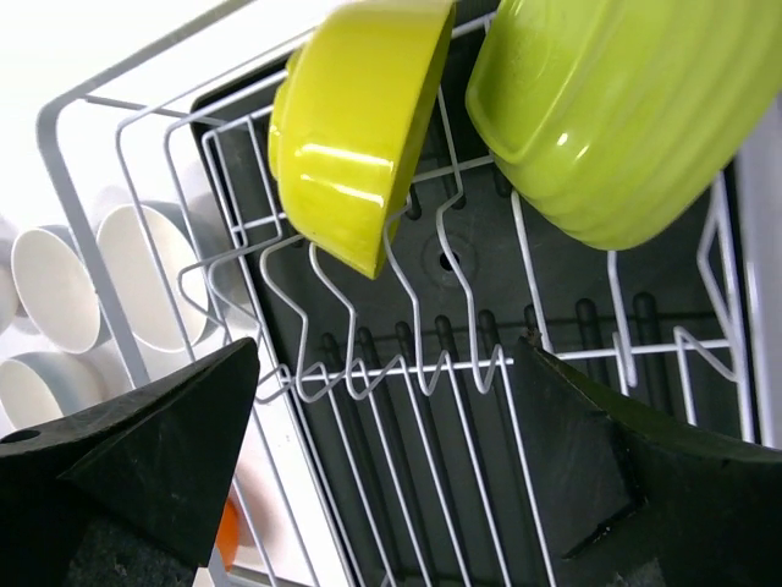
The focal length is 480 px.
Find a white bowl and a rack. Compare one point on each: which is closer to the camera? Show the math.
White bowl: pixel (55, 290), depth ~ 45.9 cm
Rack: pixel (486, 367), depth ~ 27.5 cm
Comparison: 27.5 < 45.9
Closer to the camera: rack
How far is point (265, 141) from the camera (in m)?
0.289
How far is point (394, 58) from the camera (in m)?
0.149
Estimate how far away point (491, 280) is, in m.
0.289
